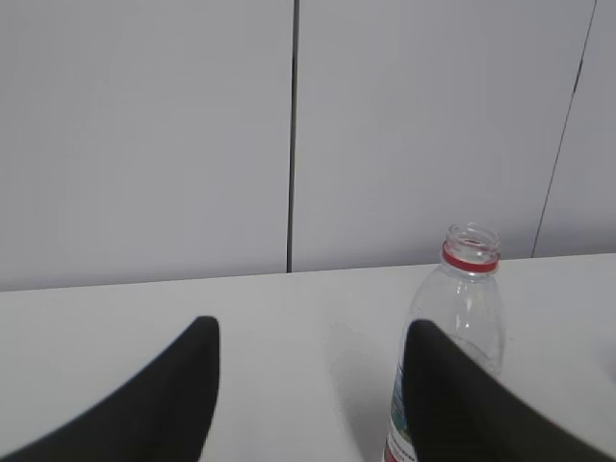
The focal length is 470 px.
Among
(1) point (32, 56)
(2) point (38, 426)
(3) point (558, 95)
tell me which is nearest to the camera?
(2) point (38, 426)

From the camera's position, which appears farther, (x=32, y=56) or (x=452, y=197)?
(x=452, y=197)

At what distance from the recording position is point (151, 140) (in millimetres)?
580

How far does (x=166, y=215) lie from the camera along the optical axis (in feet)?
2.047

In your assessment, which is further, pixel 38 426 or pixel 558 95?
pixel 558 95

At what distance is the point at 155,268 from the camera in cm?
64.7

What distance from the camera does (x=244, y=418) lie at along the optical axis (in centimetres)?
42.3

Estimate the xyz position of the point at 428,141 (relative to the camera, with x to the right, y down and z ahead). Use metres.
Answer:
(0.166, -0.108, 0.668)

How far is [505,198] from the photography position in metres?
0.739

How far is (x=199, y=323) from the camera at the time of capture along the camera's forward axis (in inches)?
4.51

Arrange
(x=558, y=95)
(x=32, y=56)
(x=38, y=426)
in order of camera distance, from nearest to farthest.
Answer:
(x=38, y=426) → (x=32, y=56) → (x=558, y=95)

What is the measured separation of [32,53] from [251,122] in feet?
0.809

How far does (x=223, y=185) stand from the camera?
24.58 inches

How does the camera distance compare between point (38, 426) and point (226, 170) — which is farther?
point (226, 170)

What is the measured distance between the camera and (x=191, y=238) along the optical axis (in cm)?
64.4

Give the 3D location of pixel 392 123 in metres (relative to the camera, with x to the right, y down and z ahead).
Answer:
(0.111, -0.128, 0.643)

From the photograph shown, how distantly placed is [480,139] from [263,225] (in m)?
0.337

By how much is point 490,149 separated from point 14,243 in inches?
25.67

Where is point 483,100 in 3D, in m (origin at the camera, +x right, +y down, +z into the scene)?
(0.241, -0.163, 0.663)

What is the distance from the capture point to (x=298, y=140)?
2.039 feet

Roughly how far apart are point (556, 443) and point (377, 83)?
1.923ft

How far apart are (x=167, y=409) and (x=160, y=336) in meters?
0.456

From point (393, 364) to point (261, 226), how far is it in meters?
0.268
